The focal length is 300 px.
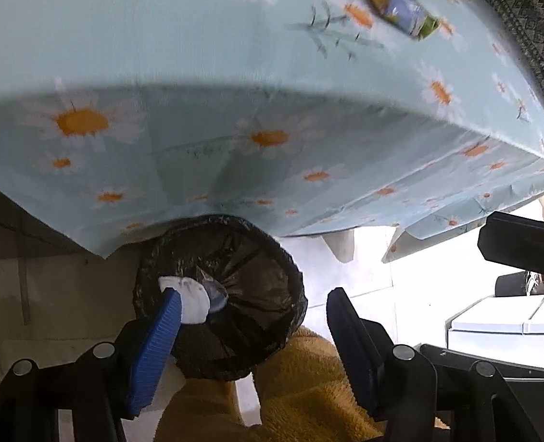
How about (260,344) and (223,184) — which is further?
(260,344)

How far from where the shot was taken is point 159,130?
0.14m

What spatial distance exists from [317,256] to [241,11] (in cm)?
102.0

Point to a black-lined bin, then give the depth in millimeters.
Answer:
(220, 297), 521 millimeters

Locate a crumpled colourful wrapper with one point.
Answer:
(396, 7)

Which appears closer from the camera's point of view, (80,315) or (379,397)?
(379,397)

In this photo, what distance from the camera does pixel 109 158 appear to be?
15.6 centimetres

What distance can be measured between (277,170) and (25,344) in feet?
3.21

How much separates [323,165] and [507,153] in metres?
0.22

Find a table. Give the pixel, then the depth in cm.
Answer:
(158, 42), 10.0 cm

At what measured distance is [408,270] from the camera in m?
1.23

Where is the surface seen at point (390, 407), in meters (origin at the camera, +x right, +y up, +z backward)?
(0.032, -0.048, -0.062)

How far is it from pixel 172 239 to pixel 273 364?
244mm

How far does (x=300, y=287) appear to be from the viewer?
1.497 feet

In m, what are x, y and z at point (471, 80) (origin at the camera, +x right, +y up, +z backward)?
(0.183, 0.126, -0.202)

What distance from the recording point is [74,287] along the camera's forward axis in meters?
0.75

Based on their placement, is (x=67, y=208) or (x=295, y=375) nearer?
(x=67, y=208)

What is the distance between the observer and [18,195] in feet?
0.53

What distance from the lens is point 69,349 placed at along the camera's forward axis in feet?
2.30

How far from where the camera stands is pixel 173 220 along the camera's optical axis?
37.8cm
